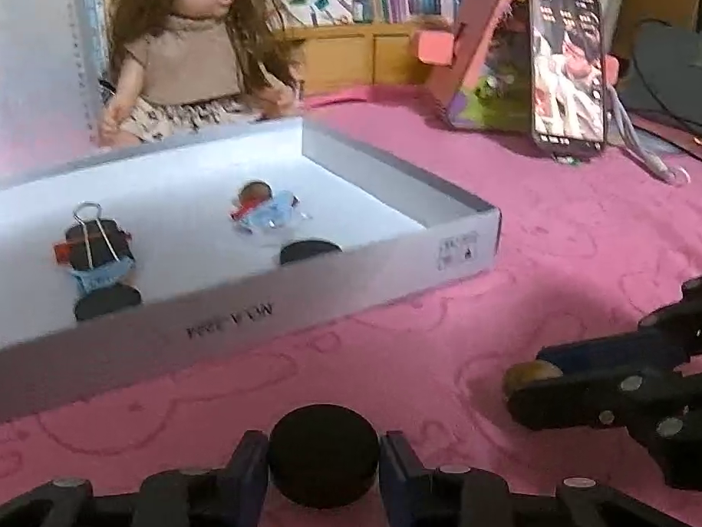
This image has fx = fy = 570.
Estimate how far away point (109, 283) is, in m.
0.274
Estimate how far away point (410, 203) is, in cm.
35.3
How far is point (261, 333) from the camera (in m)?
0.243
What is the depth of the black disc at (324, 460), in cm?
17.4
